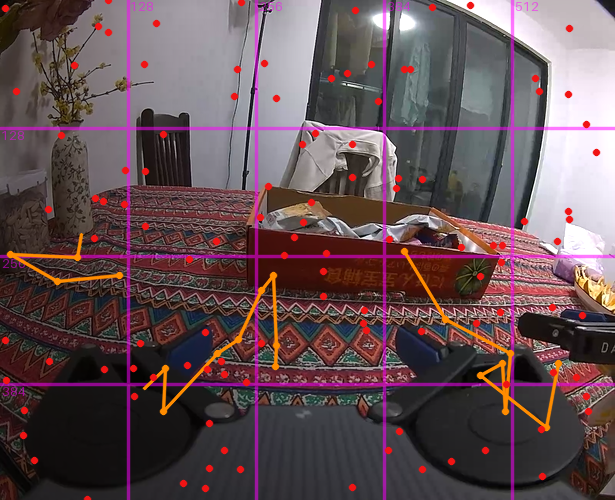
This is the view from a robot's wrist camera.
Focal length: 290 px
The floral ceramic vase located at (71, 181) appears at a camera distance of 0.332 meters.
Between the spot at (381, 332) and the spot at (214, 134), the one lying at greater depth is the spot at (214, 134).
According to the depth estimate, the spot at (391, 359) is 0.236 meters from the camera.
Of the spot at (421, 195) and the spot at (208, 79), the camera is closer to the spot at (208, 79).
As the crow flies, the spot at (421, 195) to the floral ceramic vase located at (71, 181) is 2.483 meters.
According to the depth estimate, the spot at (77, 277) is 0.269 meters from the camera.
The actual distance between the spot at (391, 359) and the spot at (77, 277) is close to 0.361 meters.
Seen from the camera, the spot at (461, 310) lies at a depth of 0.320 meters.
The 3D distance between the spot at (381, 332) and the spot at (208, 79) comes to 1.494 meters.
